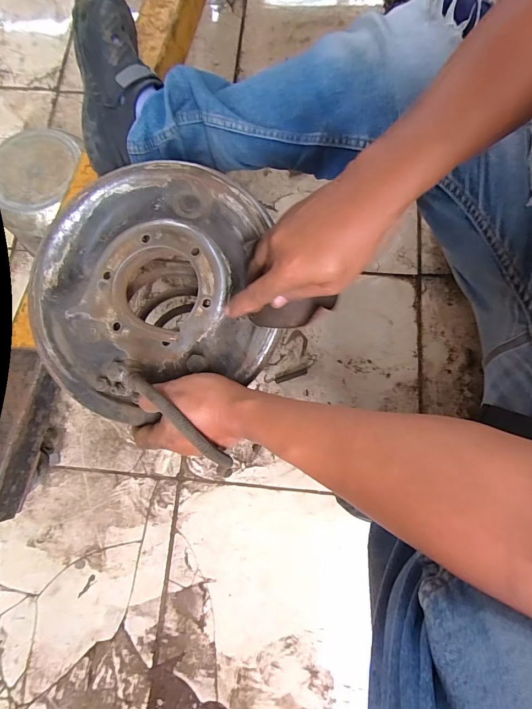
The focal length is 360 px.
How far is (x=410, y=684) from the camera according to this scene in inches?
6.94

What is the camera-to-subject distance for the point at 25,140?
1.986ft

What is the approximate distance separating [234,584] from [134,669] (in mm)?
191

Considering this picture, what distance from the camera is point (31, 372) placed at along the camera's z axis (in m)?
0.488

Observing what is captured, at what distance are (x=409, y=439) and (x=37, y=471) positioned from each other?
21.43 inches

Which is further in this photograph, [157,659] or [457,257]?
[157,659]

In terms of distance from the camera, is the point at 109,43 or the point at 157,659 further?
the point at 157,659

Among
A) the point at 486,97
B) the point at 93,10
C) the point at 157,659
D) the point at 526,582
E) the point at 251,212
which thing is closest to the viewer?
the point at 526,582

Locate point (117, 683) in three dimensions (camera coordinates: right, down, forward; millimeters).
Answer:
(-226, 499, 550)

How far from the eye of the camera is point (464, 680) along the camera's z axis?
0.511ft

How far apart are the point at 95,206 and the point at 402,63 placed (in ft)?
1.144

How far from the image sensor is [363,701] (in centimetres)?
53.0

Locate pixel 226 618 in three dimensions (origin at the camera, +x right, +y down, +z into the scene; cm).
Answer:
(-6.2, 41.1, 56.0)

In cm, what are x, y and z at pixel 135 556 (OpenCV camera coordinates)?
(-21.2, 32.7, 58.5)

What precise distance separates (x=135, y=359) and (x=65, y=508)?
39.9 cm

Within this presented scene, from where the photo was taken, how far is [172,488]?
604 millimetres

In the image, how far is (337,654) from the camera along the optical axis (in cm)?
54.8

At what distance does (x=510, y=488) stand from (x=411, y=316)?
522 millimetres

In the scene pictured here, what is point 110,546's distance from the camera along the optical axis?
588 millimetres

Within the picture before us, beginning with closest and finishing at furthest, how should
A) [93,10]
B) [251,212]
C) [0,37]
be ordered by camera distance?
1. [251,212]
2. [93,10]
3. [0,37]

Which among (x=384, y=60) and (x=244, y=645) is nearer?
(x=384, y=60)

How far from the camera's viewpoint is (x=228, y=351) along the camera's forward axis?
0.359 m

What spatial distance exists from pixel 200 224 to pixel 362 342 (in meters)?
0.389
